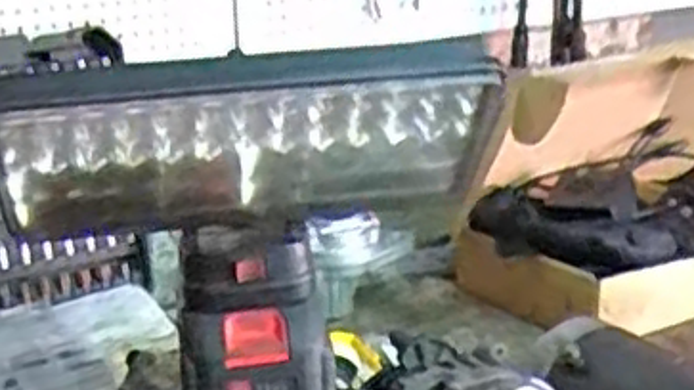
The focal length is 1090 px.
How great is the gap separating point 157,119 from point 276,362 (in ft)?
0.46

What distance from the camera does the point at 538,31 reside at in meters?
1.28

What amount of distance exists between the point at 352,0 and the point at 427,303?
33.1 centimetres

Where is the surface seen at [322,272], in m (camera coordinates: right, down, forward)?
(-0.025, 0.075, 1.066)

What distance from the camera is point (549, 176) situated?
3.903ft

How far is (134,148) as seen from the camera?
46.5 cm

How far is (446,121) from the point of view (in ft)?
1.61

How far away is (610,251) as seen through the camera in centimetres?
106.8

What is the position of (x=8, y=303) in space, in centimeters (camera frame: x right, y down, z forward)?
(-30.7, 9.8, 98.0)

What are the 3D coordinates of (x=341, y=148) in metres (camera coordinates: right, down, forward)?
(-0.003, -0.021, 0.497)

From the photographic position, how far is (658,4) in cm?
141.4

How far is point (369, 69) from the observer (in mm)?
456

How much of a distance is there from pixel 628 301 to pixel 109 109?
701 millimetres

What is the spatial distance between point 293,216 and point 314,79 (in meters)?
0.10

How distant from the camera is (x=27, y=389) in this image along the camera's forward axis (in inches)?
32.20

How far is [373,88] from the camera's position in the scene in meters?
0.46
